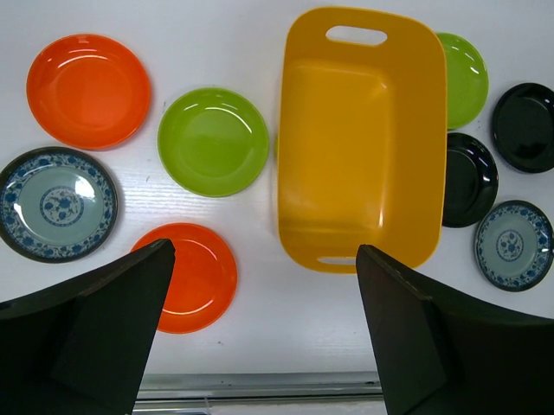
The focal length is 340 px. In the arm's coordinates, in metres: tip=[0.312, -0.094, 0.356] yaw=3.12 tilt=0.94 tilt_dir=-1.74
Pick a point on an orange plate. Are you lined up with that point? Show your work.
Orange plate: pixel (87, 82)
Going straight down, the gripper lands at: (226, 232)
Offset right in the image ≈ -0.188 m
Offset up in the image ≈ 0.201 m
Image right, in the arm's axes = (cos(yaw), sin(yaw)) = (cos(3.12), sin(3.12)) = (-1.000, 0.022)
Image up, in the arm's axes = (-sin(yaw), cos(yaw)) = (-0.022, -1.000)
Move = offset right * image right + offset up * image up = -0.188 * (-1.000, 0.022) + 0.201 * (-0.022, -1.000) = (0.184, -0.205) m
New position = tip + move = (0.312, -0.094) + (0.184, -0.205) = (0.496, -0.299) m
Length of the move = sqrt(0.184^2 + (-0.205)^2) = 0.275 m
Lined up (within 0.02 m)? 0.275 >= 0.02, so no
